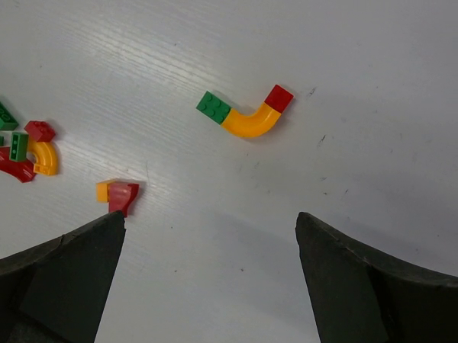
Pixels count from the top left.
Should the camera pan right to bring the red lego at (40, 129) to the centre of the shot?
no

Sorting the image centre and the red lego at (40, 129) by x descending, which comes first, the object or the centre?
the centre

